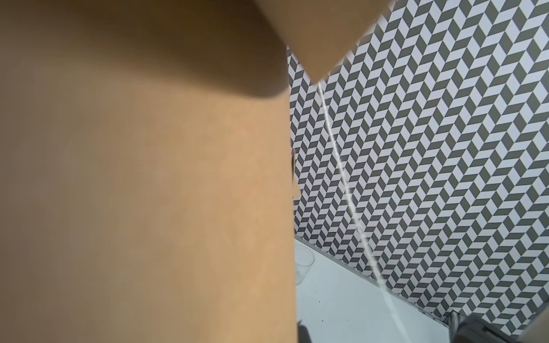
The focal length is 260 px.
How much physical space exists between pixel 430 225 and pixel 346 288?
254 millimetres

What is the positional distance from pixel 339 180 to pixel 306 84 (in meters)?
0.27

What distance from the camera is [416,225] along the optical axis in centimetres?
65.5

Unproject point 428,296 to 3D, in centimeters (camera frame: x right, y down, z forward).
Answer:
(41.0, 31.4, 68.2)

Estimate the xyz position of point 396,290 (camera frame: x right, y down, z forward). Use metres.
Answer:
(0.346, 0.317, 0.723)

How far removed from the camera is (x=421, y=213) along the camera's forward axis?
64.3cm

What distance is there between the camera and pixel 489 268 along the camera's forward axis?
1.946 ft

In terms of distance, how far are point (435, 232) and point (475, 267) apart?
112 millimetres

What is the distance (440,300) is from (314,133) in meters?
0.53

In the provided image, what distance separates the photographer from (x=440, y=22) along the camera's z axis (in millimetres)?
530

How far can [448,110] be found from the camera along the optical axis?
0.56 metres

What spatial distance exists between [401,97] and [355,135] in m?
0.13

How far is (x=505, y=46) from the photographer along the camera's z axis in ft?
1.62

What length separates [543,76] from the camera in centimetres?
48.0

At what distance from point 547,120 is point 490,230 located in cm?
23.2

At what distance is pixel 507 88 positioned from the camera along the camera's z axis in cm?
50.8

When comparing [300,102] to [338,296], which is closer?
[338,296]

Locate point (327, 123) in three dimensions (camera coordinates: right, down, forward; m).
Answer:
(0.143, -0.117, 0.695)

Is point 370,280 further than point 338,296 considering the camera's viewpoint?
Yes

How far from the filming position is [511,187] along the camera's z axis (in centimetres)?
54.0
